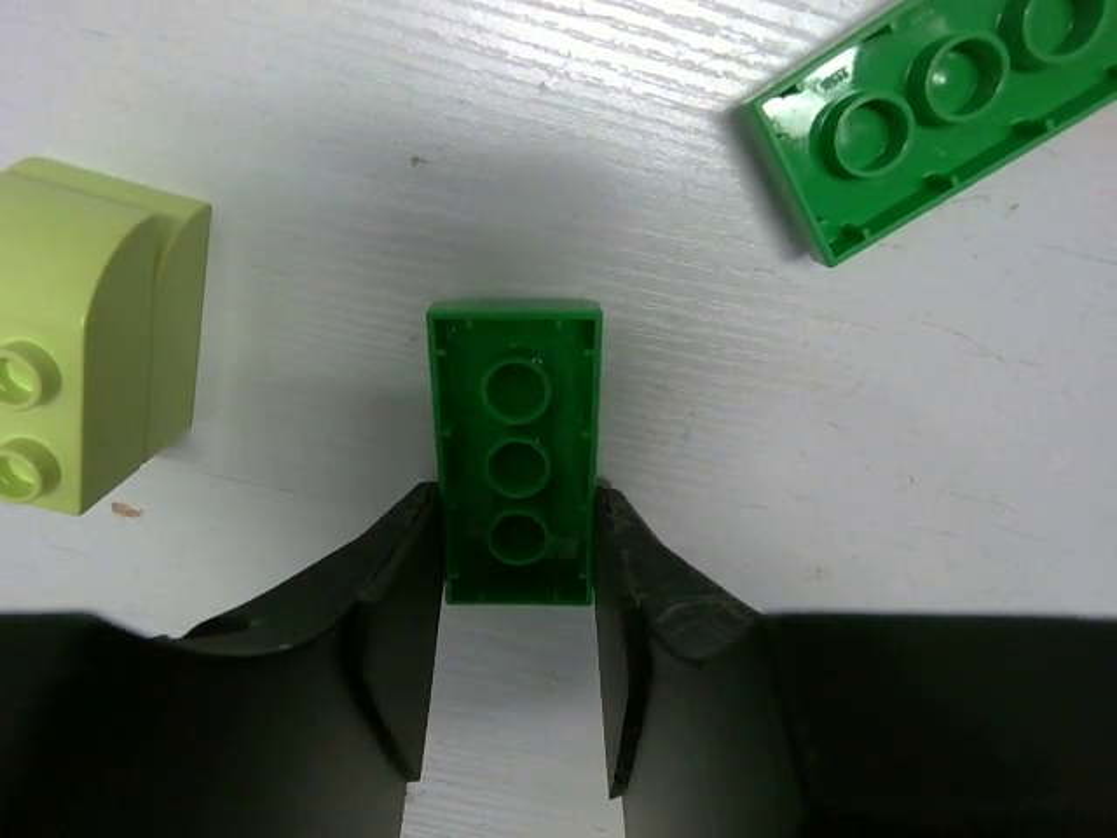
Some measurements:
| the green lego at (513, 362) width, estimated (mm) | 31 |
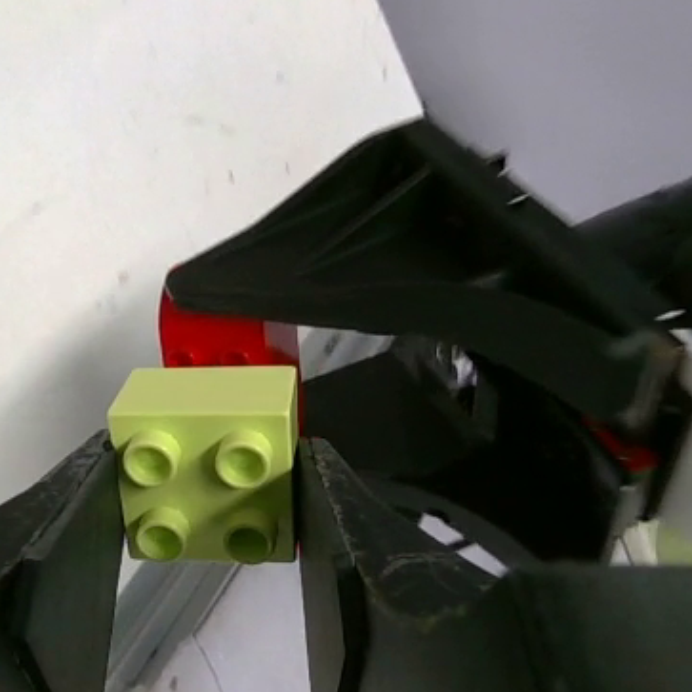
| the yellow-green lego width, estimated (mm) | 30 |
